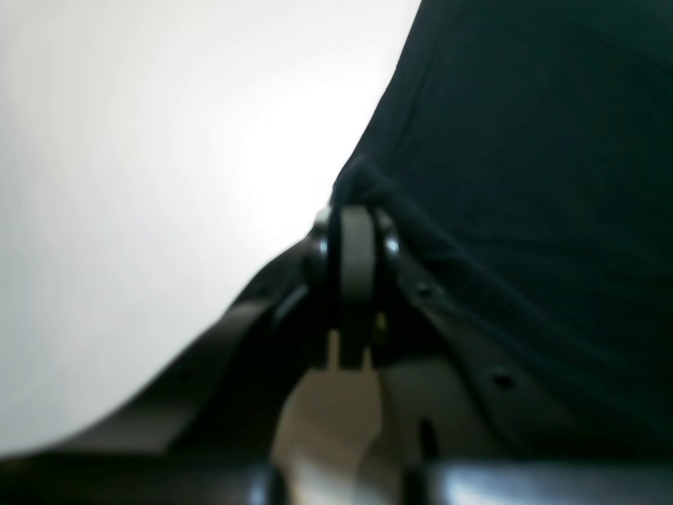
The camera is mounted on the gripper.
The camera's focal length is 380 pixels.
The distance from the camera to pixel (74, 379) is 16.2 cm.
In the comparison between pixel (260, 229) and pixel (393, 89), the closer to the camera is pixel (260, 229).
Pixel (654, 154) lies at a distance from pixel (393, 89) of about 18.6 cm.
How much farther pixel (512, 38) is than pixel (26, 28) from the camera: 5.2 cm.
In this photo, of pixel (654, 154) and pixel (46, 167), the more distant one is pixel (654, 154).
